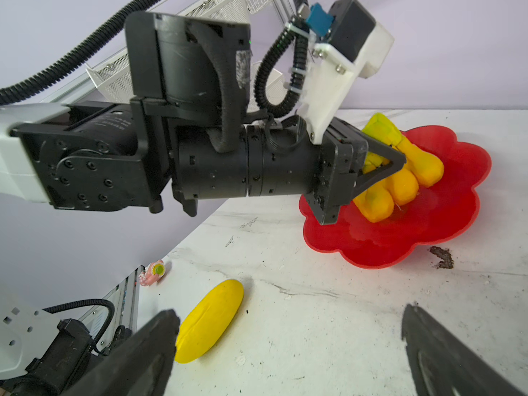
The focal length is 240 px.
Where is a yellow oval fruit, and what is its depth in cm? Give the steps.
Position in the image: (204, 325)
Edge pixels: (193, 310), (222, 333)
Size in pixels = √((222 - 193)² + (333 - 310)²) = 37 px
True size ≈ 5.3 cm
Distance = focal length · true size / size in pixels = 240 · 5.3 / 37 = 34.4 cm
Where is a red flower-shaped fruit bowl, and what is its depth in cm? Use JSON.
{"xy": [442, 212], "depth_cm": 29.1}
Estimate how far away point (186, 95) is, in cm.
14.2
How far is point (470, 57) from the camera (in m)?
0.408
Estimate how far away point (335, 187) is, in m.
0.177
